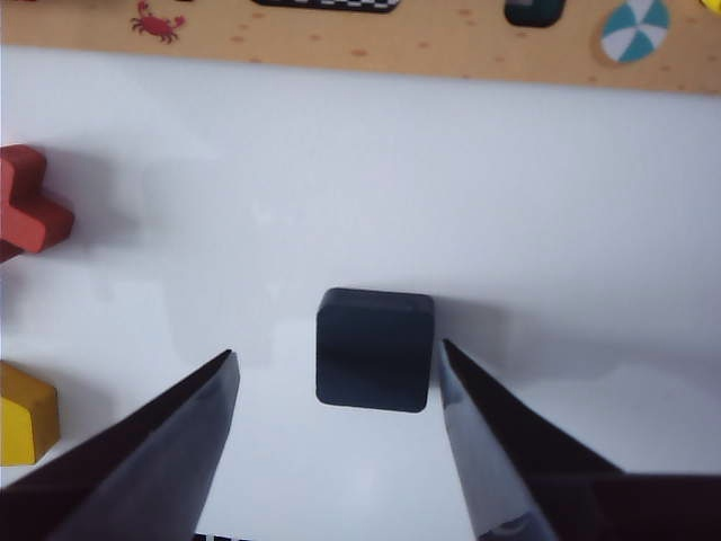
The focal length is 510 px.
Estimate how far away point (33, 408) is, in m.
0.164
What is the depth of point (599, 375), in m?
0.153
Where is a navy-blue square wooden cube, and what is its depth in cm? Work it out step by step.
Location: (374, 335)
Endpoints: (368, 407), (378, 291)
Size in the image = sqrt((378 - 368)^2 + (407 - 291)^2) = 116 px
Real size: about 3.3 cm
Distance = focal length * real size / size in the image = 510 * 3.3 / 116 = 14.5 cm
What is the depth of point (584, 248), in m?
0.139
